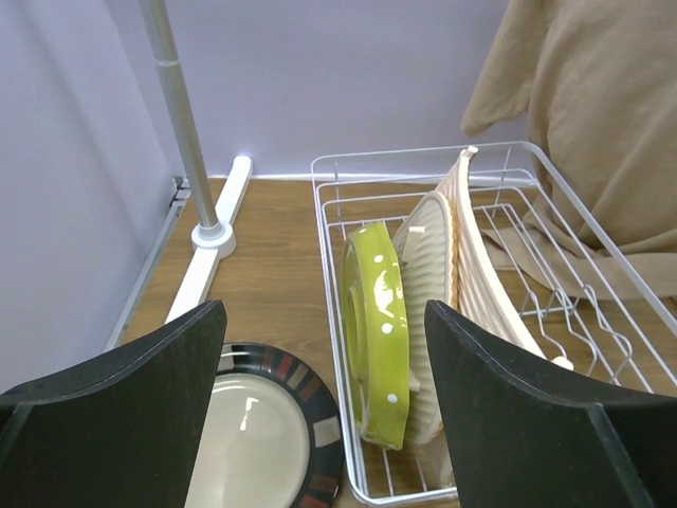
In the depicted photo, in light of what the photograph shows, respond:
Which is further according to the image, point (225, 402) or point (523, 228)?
point (523, 228)

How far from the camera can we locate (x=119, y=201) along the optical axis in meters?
0.560

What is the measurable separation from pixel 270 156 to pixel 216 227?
0.198m

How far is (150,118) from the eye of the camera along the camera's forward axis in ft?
2.108

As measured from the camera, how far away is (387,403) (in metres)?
0.278

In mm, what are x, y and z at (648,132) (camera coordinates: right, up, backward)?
(290, 119, -386)

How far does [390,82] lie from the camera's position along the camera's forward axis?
59.8 centimetres

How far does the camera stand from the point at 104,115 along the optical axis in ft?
1.716

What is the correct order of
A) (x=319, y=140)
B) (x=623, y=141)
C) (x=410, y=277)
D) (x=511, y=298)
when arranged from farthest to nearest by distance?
(x=319, y=140) > (x=511, y=298) > (x=623, y=141) > (x=410, y=277)

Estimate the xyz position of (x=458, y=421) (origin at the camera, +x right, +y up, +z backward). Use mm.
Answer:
(32, -44, -113)

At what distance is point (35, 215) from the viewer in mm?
412

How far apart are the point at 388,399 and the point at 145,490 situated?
204 millimetres

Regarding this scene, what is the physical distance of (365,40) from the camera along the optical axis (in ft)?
1.831

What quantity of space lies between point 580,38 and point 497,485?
48.9 centimetres

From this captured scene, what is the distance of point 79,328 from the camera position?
0.481 meters

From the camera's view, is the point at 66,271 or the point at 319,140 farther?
the point at 319,140

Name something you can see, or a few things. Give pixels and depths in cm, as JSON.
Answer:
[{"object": "cream ribbed plates", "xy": [428, 259], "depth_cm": 31.0}, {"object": "dish rack", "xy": [423, 159], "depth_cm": 69.1}, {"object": "lime dotted plate", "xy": [381, 339], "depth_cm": 27.3}, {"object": "dark-rimmed plate", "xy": [308, 395], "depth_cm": 42.1}]

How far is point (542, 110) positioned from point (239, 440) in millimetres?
513
